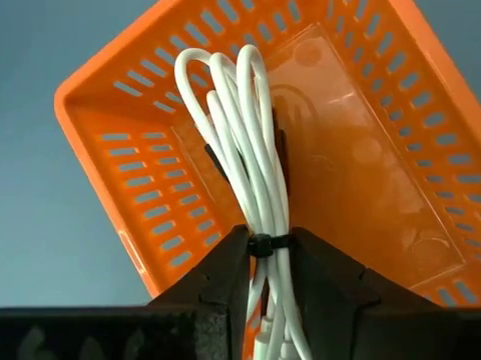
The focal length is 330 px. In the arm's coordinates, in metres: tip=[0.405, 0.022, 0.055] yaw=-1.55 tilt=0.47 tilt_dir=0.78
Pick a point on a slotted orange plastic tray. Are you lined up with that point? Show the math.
Slotted orange plastic tray: pixel (148, 140)
Spot straight below the gripper: (271, 239)
Offset right in the image ≈ -0.065 m
Offset up in the image ≈ 0.038 m
Image right, in the arm's axes = (cos(yaw), sin(yaw)) = (cos(-1.55), sin(-1.55)) = (0.021, -1.000)
Image up, in the arm's axes = (-sin(yaw), cos(yaw)) = (1.000, 0.021)
Move = offset right × image right + offset up × image up = -0.065 × (0.021, -1.000) + 0.038 × (1.000, 0.021) = (0.037, 0.066) m
New position = tip + move = (0.405, 0.022) + (0.037, 0.066) = (0.442, 0.088) m
Distance to move = √(0.037² + 0.066²) = 0.076 m
Lined up (within 0.02 m)? 0.076 ≥ 0.02, so no
